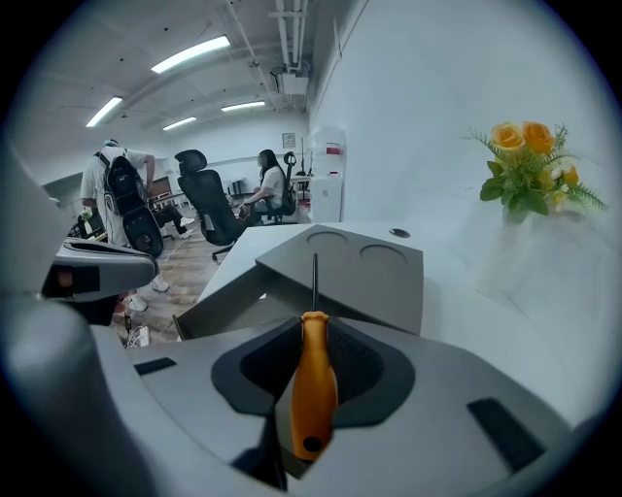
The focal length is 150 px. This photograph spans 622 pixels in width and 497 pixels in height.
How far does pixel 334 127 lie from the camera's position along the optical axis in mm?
1109

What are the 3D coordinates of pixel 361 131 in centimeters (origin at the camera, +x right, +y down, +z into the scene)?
(31.0, -77.2, 80.2)

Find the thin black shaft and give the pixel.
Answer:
(315, 281)

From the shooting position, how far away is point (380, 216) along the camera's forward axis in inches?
28.60

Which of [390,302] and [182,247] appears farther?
[182,247]

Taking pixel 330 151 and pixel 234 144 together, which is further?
pixel 234 144

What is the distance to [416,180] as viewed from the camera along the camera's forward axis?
43.8 centimetres

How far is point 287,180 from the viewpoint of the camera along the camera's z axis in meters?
1.744

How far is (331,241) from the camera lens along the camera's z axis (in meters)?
0.274

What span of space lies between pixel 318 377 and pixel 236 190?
18.786 feet

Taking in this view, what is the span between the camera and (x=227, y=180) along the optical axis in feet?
14.848

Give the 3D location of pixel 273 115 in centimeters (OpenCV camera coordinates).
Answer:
(-130.9, -428.5, 369.4)

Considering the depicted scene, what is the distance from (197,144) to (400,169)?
21.206ft

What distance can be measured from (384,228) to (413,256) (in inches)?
9.80

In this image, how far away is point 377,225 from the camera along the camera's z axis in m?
0.473

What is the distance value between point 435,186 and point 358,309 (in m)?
0.467

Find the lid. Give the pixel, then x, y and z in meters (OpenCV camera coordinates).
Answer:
(363, 267), at (0.072, 0.029, 0.205)

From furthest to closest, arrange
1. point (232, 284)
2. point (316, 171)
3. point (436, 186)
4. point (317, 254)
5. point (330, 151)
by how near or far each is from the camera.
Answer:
point (316, 171) → point (330, 151) → point (436, 186) → point (317, 254) → point (232, 284)

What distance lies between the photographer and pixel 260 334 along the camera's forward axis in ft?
0.248
